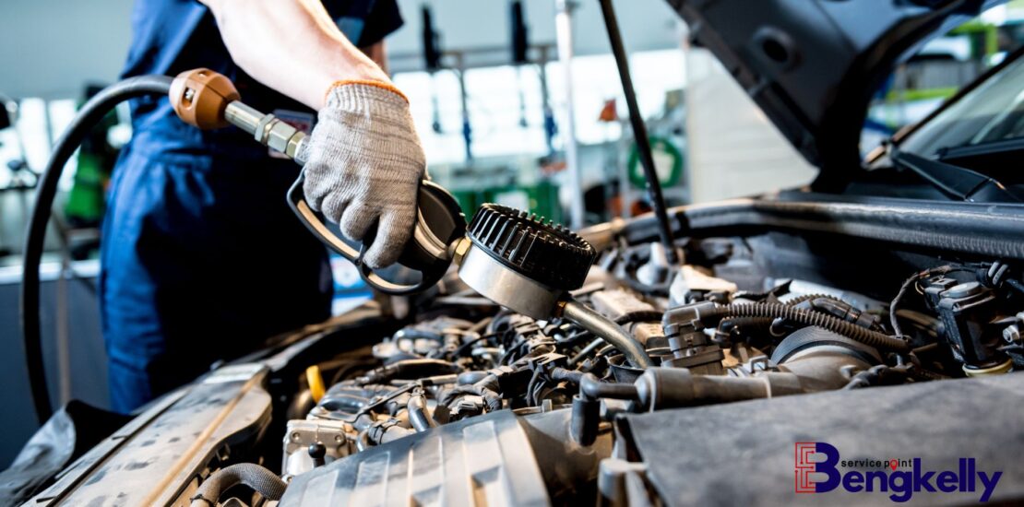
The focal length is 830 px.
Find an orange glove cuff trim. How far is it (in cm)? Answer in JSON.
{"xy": [366, 83], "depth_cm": 72.2}
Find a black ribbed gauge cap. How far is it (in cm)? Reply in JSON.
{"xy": [532, 246], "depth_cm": 62.3}
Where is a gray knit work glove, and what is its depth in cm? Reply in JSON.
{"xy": [366, 166], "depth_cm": 68.9}
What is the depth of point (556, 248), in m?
0.628
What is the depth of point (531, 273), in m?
0.628
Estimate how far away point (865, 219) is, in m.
0.779
